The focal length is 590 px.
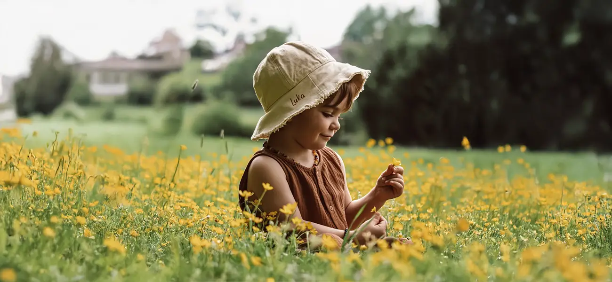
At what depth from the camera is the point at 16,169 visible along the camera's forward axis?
124 inches

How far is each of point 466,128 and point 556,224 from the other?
12.8m

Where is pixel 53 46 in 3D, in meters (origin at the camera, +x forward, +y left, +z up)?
(42.09, 17.98, 6.72)

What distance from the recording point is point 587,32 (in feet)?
52.4

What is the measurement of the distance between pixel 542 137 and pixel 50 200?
15073 mm

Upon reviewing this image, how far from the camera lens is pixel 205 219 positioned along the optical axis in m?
3.07

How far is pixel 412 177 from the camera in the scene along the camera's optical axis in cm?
565

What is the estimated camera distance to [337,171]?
313 cm

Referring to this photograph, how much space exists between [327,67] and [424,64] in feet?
45.9

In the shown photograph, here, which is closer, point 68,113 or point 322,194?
point 322,194

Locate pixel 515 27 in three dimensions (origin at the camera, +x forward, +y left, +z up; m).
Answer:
(16.27, -5.76, 3.14)

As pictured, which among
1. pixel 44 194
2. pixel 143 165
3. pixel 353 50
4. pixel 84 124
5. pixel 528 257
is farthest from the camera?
pixel 84 124

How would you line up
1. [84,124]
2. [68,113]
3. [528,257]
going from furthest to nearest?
[68,113]
[84,124]
[528,257]

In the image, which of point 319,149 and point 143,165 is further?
point 143,165

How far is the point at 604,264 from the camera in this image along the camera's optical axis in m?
2.65

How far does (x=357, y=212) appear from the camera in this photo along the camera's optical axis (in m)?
3.12

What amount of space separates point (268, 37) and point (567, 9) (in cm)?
1078

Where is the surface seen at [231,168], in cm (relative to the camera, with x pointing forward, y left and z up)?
(564, 71, -26)

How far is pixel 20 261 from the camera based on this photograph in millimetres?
2092

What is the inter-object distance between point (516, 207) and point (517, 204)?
0.14ft

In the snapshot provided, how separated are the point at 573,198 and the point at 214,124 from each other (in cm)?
1465

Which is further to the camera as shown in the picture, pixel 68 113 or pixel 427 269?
pixel 68 113

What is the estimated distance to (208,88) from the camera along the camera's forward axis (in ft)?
76.9
